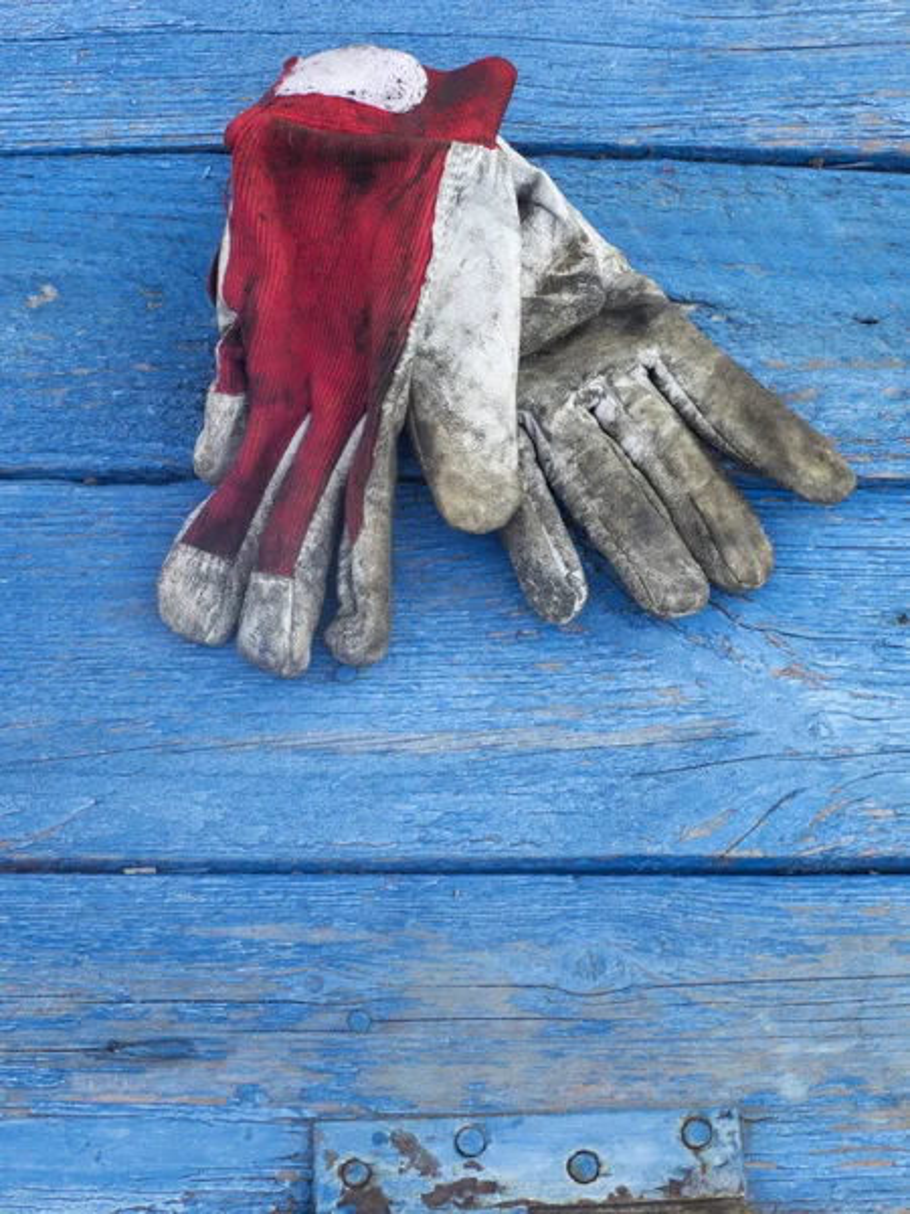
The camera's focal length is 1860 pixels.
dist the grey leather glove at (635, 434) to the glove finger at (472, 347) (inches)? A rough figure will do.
Looks like 3 inches.

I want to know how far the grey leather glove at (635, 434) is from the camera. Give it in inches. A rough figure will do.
Somewhere near 29 inches.

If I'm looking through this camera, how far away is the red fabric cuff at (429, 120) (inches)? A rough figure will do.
28 inches.

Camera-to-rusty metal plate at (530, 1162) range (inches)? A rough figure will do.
29 inches from the camera.

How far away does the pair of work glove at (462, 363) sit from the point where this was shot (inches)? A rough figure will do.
28 inches from the camera.

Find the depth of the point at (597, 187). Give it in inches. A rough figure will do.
Depth: 31 inches.

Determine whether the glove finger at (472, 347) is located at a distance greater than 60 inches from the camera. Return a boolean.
False

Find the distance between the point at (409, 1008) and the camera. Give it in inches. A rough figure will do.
It's roughly 30 inches from the lens.

